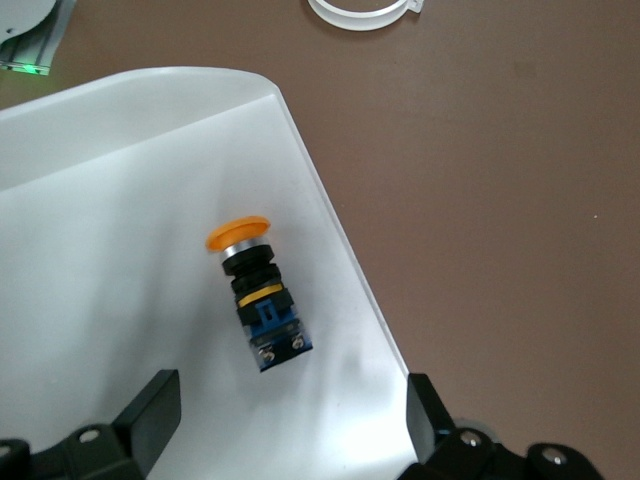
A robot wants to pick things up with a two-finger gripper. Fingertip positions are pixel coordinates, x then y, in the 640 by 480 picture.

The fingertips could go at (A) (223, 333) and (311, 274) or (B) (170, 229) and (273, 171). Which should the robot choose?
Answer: A

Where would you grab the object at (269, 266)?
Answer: [[223, 308], [306, 276]]

